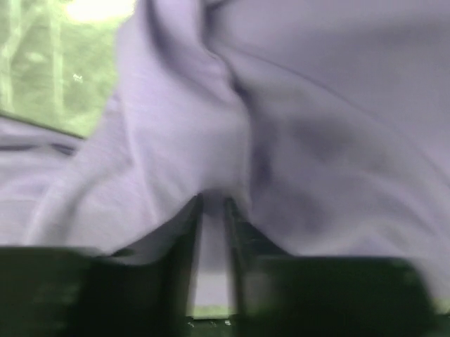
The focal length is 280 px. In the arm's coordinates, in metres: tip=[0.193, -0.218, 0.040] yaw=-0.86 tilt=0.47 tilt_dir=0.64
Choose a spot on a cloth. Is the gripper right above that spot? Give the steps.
Cloth: at (302, 109)
Going straight down, the gripper lands at: (213, 198)
Gap right in the image ≈ 0.049 m
Gap up in the image ≈ 0.046 m
Image right, in the arm's axes = (cos(yaw), sin(yaw)) = (cos(-0.86), sin(-0.86)) = (0.652, -0.758)
Image up, in the arm's axes = (-sin(yaw), cos(yaw)) = (0.758, 0.652)
Move = gap right × image right + gap up × image up = 0.049 × (0.652, -0.758) + 0.046 × (0.758, 0.652) = (0.067, -0.007) m
New position = tip + move = (0.193, -0.218) + (0.067, -0.007) = (0.260, -0.225) m
Distance to move = √(0.067² + (-0.007)²) = 0.067 m
Lined up (within 0.02 m)? 0.067 ≥ 0.02, so no
